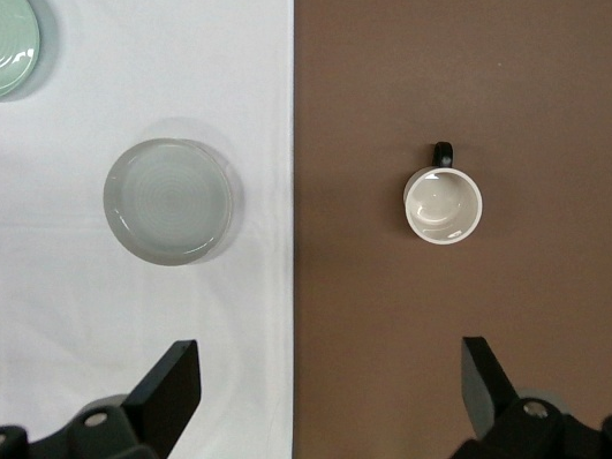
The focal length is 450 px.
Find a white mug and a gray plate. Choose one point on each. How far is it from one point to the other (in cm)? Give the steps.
White mug: pixel (444, 203), depth ≈ 63.1 cm
Gray plate: pixel (168, 201), depth ≈ 64.3 cm
Offset in the image plane ≈ 39.6 cm
Depth offset = 64.3 − 63.1 = 1.2 cm
Distance = √(offset in the image plane² + depth offset²) = √(39.6² + 1.2²) = 39.6 cm
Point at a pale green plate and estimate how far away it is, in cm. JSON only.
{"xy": [6, 34], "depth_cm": 62.0}
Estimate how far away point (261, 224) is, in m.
0.648
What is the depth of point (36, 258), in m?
0.668
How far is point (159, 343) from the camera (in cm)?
67.5
